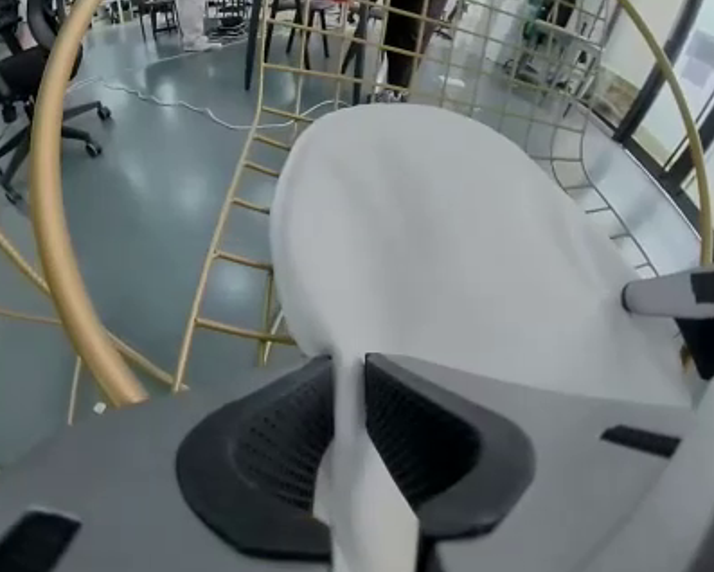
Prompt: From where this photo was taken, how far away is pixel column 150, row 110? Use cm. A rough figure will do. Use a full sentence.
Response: The range from the camera to pixel column 150, row 110 is 90 centimeters.

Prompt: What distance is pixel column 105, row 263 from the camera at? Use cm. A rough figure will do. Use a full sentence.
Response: From where the picture was taken, pixel column 105, row 263 is about 56 centimeters away.

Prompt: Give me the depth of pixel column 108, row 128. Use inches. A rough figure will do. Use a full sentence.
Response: From the lens, pixel column 108, row 128 is about 31 inches away.

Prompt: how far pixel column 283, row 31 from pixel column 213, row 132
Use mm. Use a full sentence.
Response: The actual distance between pixel column 283, row 31 and pixel column 213, row 132 is close to 2158 millimeters.

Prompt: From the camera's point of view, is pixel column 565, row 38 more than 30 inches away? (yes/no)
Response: Yes

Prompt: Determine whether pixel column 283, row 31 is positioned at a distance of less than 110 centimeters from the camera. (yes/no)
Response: No

